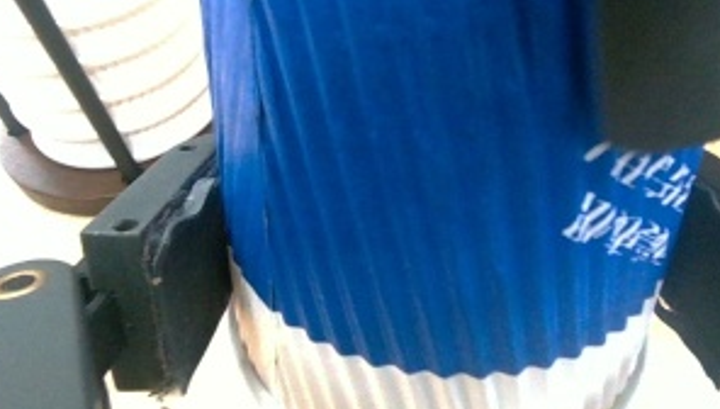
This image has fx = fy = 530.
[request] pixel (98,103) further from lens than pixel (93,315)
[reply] Yes
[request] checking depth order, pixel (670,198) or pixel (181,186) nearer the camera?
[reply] Pixel (670,198)
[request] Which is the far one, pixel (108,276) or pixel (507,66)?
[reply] Pixel (108,276)
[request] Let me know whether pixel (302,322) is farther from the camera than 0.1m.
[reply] No
